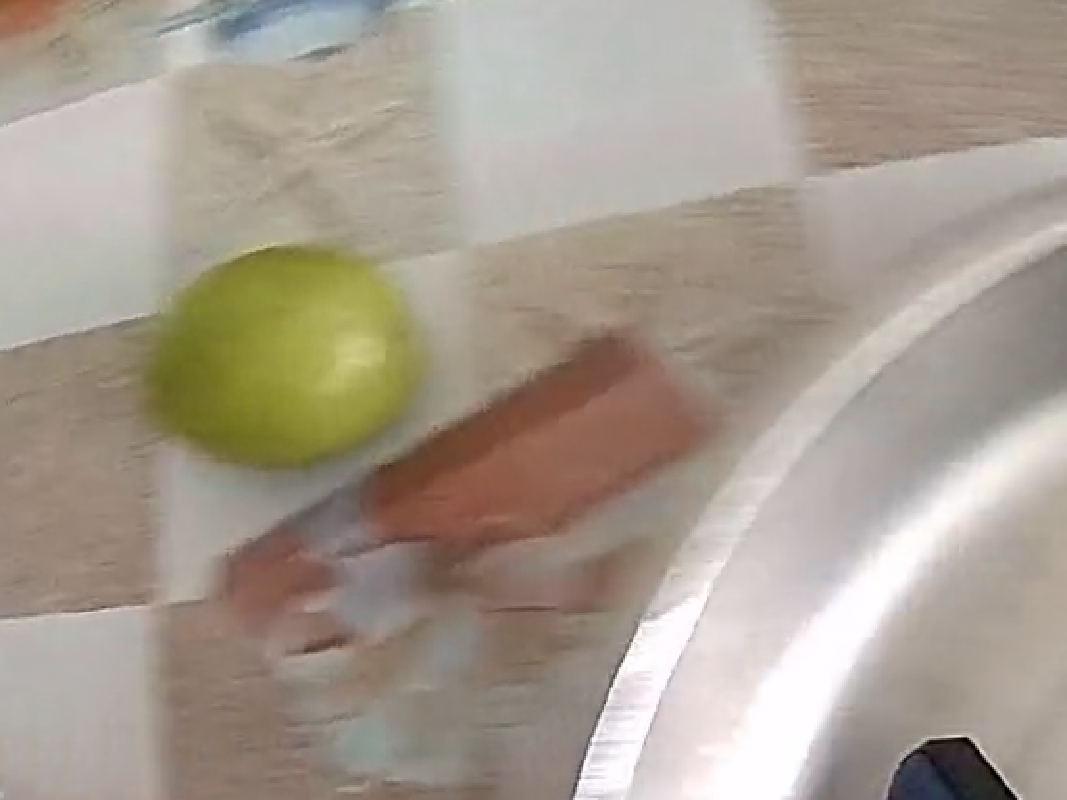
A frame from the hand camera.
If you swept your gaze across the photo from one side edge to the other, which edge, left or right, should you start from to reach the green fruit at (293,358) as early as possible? left
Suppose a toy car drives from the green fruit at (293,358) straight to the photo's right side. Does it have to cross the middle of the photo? yes
